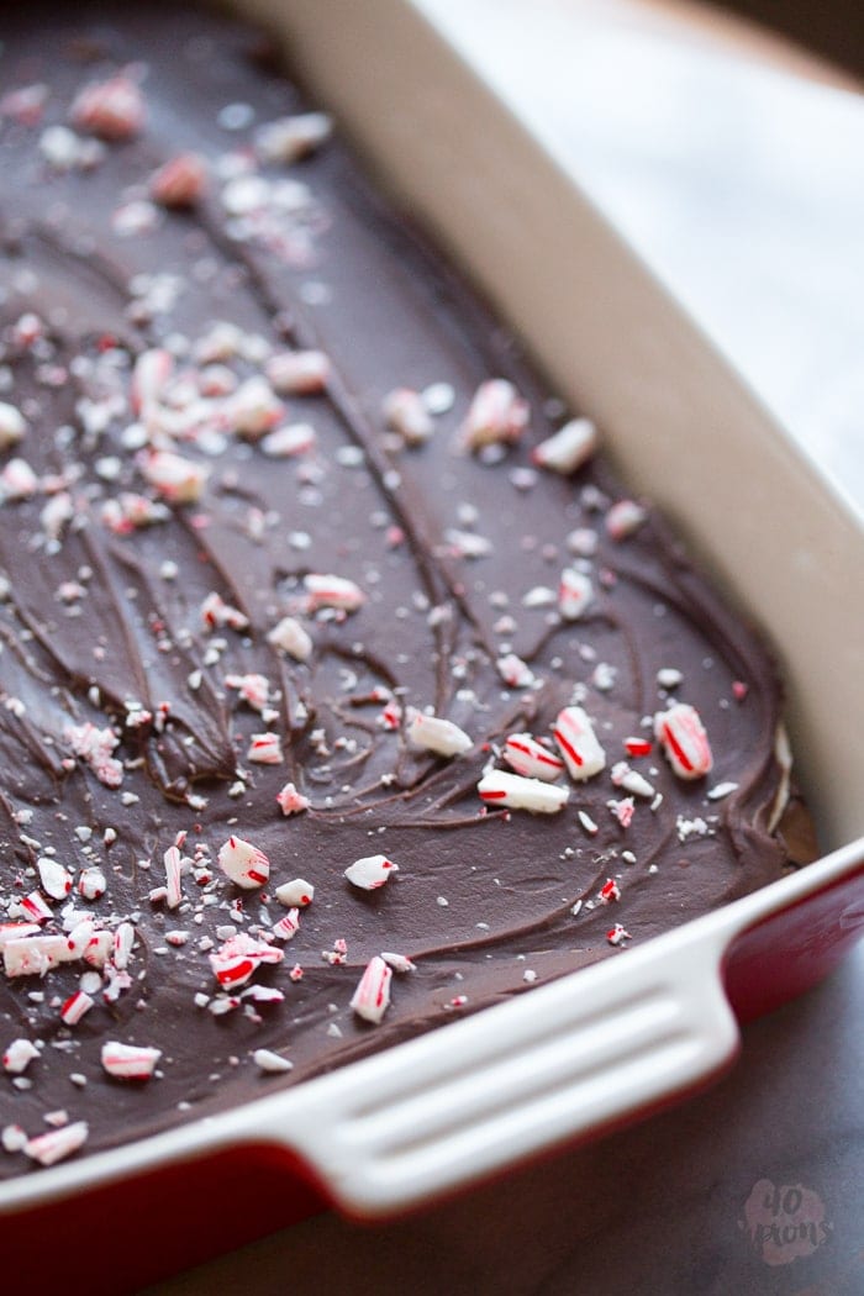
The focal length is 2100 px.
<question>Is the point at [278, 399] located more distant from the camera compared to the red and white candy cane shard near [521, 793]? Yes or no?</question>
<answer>yes</answer>
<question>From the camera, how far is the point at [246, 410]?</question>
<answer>approximately 371 mm</answer>
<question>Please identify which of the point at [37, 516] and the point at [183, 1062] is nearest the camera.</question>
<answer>the point at [183, 1062]</answer>
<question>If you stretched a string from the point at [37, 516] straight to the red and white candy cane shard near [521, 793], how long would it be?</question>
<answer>approximately 101 mm</answer>
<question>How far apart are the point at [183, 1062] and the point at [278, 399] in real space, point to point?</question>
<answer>approximately 131 mm</answer>
